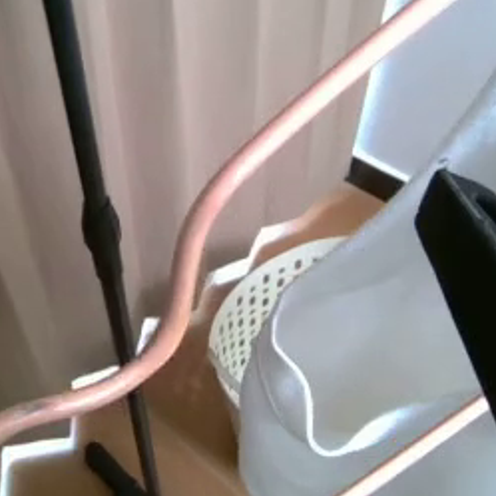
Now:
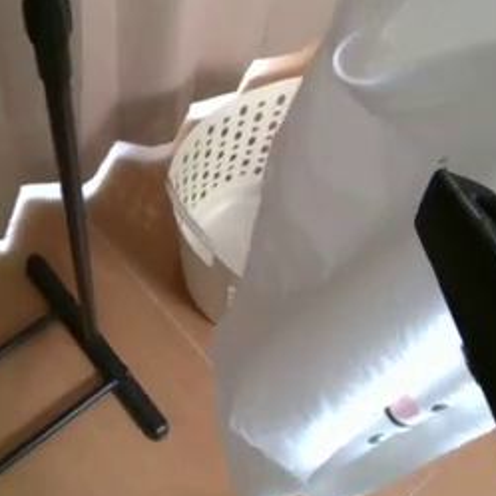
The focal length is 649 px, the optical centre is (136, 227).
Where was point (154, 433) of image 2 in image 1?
out of view
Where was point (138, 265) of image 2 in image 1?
[192, 440]
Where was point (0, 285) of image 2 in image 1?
[62, 478]
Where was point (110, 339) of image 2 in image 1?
out of view
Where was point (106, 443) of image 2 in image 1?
out of view
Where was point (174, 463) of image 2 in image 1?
out of view
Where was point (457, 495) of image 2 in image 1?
out of view
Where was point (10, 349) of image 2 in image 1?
out of view
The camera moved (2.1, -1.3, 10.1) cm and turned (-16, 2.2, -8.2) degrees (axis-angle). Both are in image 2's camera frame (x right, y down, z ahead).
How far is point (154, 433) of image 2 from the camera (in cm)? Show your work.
In image 1: out of view, so can't triangulate
Depth by eye ≈ 108.3 cm
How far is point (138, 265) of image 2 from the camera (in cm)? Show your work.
In image 1: (192, 440)
Lens distortion: small
Without the rotation = (192, 440) rotated by (16, -2.2, 8.2) degrees = (148, 256)
Shift in x = 148 - 138 = 10 px
Pixels from centre = 148 - 136 = 12 px
Depth = (focal length × move right - pixels from centre × move ahead) / shift = (649 × 2.1 - 12 × 10.1) / 10 = (1362.9 - 121.2) / 10 = 1241.7 / 10 = 124.2 cm
